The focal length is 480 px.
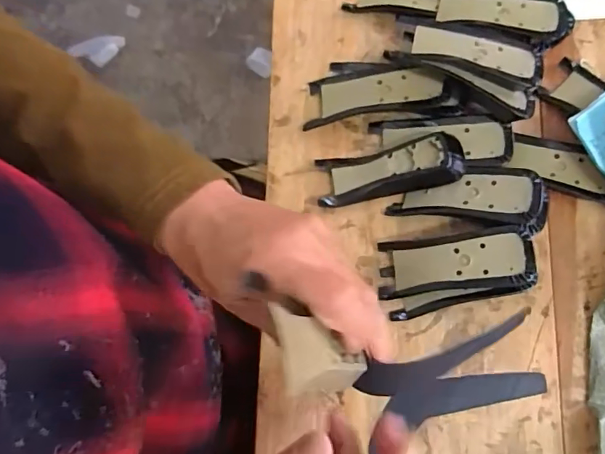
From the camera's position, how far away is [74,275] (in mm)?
240

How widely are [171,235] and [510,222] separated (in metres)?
0.24

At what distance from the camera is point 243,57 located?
130.5cm

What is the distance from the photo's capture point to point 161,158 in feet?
0.94

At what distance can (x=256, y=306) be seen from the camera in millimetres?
241

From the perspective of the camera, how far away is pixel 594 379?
1.068ft

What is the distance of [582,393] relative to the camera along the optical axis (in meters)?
0.33

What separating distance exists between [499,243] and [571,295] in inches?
3.14

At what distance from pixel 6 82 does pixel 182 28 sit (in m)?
1.13

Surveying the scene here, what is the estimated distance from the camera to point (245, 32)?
1.32 m

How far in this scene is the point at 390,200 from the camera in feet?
1.29

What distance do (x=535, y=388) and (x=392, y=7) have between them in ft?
1.14

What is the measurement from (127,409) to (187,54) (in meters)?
1.21

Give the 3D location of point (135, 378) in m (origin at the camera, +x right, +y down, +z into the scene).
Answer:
(-0.082, 0.078, 0.259)

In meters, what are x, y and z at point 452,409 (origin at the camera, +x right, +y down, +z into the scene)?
(0.116, 0.141, 0.344)

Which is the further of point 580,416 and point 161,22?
point 161,22

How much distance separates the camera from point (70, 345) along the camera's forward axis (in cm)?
23.1

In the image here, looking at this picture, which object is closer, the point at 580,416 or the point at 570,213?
the point at 580,416

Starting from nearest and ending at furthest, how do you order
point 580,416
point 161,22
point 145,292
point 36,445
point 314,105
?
point 36,445
point 145,292
point 580,416
point 314,105
point 161,22

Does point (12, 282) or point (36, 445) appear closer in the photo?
point (36, 445)

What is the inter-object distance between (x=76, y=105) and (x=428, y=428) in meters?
0.31

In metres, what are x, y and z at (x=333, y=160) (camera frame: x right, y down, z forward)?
(0.030, -0.055, 0.411)

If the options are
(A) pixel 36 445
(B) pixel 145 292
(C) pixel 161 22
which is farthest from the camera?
(C) pixel 161 22
